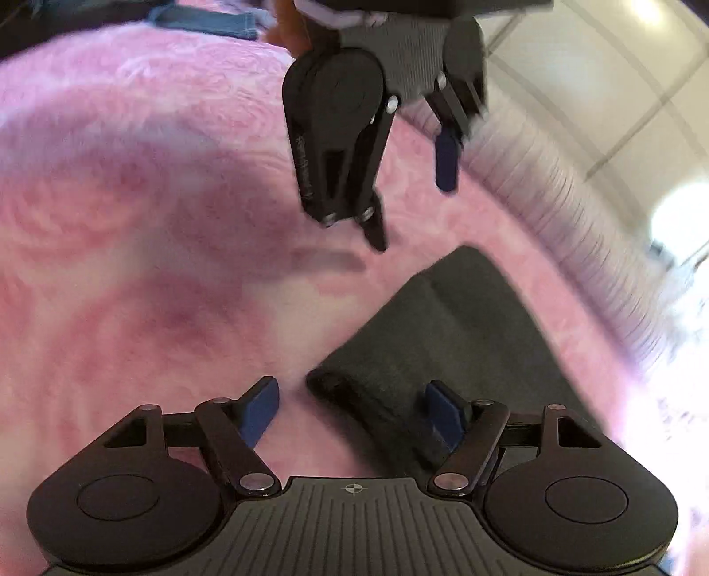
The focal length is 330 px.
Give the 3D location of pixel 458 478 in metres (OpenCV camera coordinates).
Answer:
(0.021, 0.032, 0.056)

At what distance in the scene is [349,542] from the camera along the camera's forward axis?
41 millimetres

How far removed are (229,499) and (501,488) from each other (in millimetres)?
50

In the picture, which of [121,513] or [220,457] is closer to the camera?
[121,513]

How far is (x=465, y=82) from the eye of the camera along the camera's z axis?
0.132 meters

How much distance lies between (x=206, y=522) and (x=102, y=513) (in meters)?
0.021

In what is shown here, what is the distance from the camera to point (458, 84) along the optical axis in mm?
134

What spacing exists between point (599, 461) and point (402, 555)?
0.155 ft

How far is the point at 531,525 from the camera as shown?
4.1 centimetres

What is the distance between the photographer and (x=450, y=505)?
4.8 cm

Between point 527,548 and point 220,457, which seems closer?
point 527,548

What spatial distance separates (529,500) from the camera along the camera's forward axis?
0.046 meters

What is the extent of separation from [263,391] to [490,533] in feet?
0.272

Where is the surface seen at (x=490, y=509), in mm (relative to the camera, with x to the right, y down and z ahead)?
(24, 34, 47)

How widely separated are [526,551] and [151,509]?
6.2 cm

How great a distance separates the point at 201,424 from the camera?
7.3 cm

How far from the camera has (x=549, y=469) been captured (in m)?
0.052

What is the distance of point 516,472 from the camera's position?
0.055 meters

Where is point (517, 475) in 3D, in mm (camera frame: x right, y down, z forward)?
(33, 32, 54)
